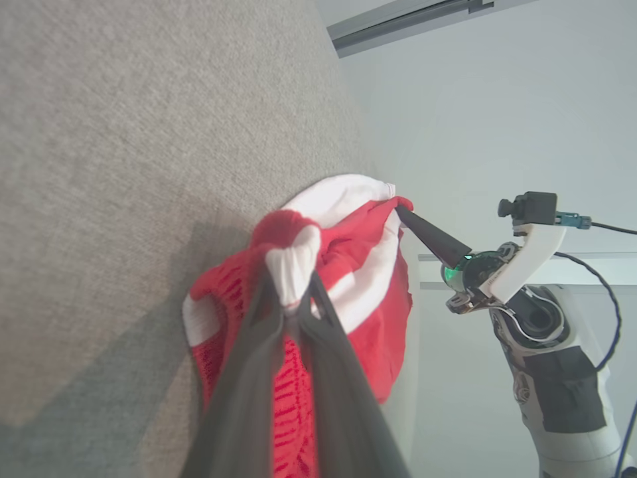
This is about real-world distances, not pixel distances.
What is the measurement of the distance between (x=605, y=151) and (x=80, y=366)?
83.5 cm

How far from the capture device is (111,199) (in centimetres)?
9.7

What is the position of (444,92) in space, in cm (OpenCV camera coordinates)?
(24.0, -27.9, 64.8)

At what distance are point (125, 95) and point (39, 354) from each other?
82 mm

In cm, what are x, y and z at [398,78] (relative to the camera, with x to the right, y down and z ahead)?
(14.9, -30.0, 63.2)

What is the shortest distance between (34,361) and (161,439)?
5.6cm

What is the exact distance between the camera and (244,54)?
174mm

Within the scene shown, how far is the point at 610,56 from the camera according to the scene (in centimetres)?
54.5

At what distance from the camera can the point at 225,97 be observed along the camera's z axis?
0.155m

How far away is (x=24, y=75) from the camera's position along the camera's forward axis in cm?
7.6

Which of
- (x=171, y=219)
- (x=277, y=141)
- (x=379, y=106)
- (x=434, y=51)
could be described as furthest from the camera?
(x=379, y=106)

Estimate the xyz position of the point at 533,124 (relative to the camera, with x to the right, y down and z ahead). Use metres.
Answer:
(0.418, -0.222, 0.661)

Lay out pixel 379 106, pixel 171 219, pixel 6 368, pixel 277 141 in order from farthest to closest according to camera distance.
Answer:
pixel 379 106, pixel 277 141, pixel 171 219, pixel 6 368

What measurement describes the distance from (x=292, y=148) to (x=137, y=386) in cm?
16.5

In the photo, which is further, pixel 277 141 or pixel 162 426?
pixel 277 141

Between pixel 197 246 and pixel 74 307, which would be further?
pixel 197 246

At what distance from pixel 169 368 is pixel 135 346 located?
0.018 m

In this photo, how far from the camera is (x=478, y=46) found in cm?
56.2

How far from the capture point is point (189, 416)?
0.399 feet

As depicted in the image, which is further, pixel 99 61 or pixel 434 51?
pixel 434 51

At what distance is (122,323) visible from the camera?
0.320 feet

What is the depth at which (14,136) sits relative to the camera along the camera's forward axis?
73mm

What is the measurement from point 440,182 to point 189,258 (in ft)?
2.270
